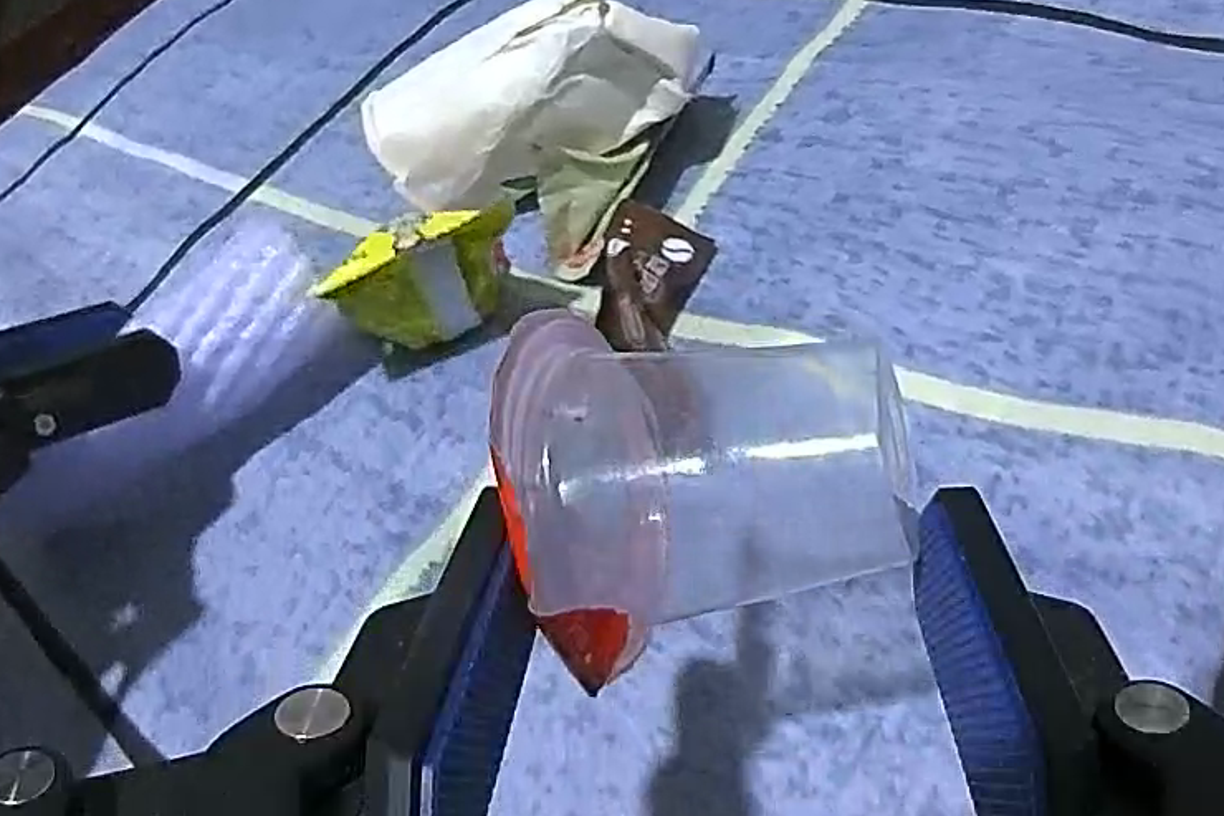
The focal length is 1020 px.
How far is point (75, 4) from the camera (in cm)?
244.7
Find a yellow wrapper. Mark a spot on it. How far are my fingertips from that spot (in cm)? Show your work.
Where the fingertips would meet: pixel (730, 546), depth ~ 12.9 cm
Yellow wrapper: pixel (422, 278), depth ~ 22.5 cm
Forward = object depth - fingertip depth = 22.5 - 12.9 = 9.6 cm
Right of the fingertips ~ -6.9 cm
Down from the fingertips ~ -3.4 cm
Straight-line distance = sqrt(forward**2 + right**2 + down**2) = sqrt(9.6**2 + (-6.9)**2 + (-3.4)**2) = 12.3 cm
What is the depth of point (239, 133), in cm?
33.4
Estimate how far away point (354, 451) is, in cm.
21.7
